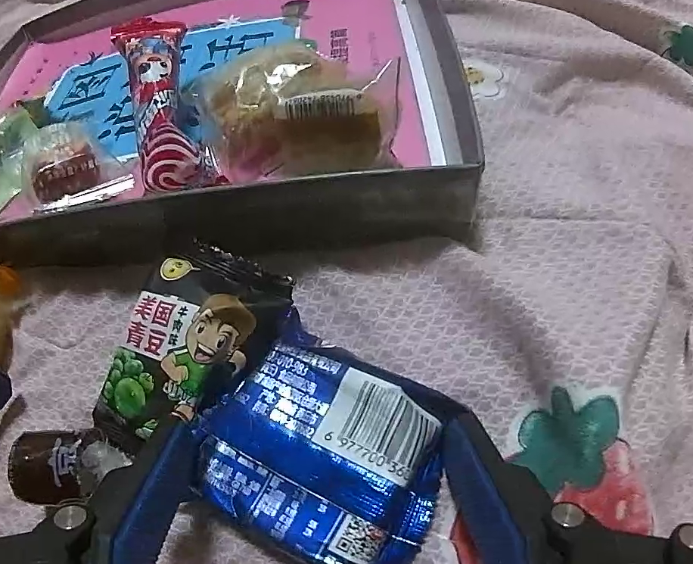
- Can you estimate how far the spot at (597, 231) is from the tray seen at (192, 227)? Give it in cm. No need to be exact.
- About 14 centimeters apart.
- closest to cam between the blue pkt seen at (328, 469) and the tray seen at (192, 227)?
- The blue pkt is nearer.
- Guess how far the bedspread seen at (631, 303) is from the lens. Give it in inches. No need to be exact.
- Somewhere near 4 inches.
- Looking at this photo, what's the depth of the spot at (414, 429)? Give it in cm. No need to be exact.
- 11 centimeters, roughly.
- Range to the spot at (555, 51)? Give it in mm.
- It's roughly 200 millimeters from the lens.
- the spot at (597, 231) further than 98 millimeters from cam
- Yes.
